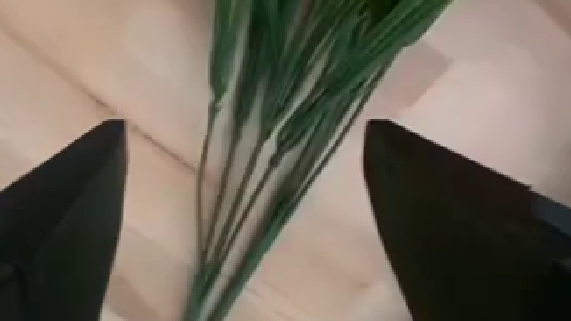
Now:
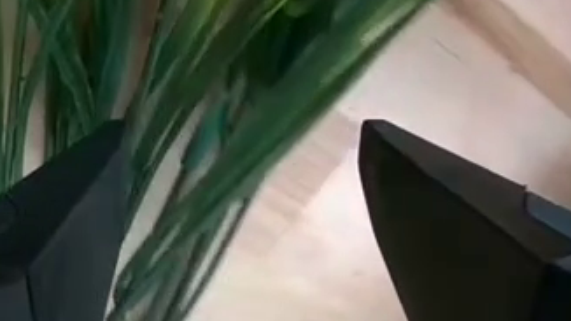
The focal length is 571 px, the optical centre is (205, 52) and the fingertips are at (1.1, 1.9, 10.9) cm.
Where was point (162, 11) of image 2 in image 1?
out of view
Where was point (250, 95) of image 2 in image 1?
[372, 24]
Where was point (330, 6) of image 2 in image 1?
out of view
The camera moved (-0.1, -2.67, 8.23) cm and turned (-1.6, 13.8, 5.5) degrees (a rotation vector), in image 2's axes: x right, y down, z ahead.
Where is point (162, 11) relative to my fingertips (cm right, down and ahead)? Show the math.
Match in image 1: out of view, so can't triangulate
Depth ≈ 11.6 cm
Right of the camera = (x - centre x) · depth / focal length = (162 - 205) · 11.6 / 571 = -0.9 cm
Down from the camera = (y - centre y) · depth / focal length = (11 - 52) · 11.6 / 571 = -0.8 cm
Offset = (right, down, depth) - fingertips = (-0.9, -0.8, 11.6) - (1.1, 1.9, 10.9) = (-2.0, -2.7, 0.7) cm
Would closing now pinch that exact spot? no
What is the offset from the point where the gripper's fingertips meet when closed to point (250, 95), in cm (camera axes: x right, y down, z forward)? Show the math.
Match in image 1: (372, 24)
Lens distortion: small
With the camera's turn undone = (372, 24) rotated by (1.6, -13.8, -5.5) degrees = (226, 0)
Shift in y = 0 - 95 = -95 px
Pixels from centre = 0 - 52 = -52 px
Depth = (focal length · move down - pixels from centre · move ahead) / shift = (571 · (-2.67) - (-52) · 8.23) / (-95) = (-1524.57 - (-427.96)) / (-95) = -1096.61 / (-95) = 11.5 cm
Right of the camera = (x - centre x) · depth / focal length = (250 - 205) · 11.5 / 571 = 0.9 cm
Down from the camera = (y - centre y) · depth / focal length = (95 - 52) · 11.5 / 571 = 0.9 cm
Offset = (right, down, depth) - fingertips = (0.9, 0.9, 11.5) - (1.1, 1.9, 10.9) = (-0.2, -1.0, 0.6) cm
Would closing now pinch that exact spot? maybe
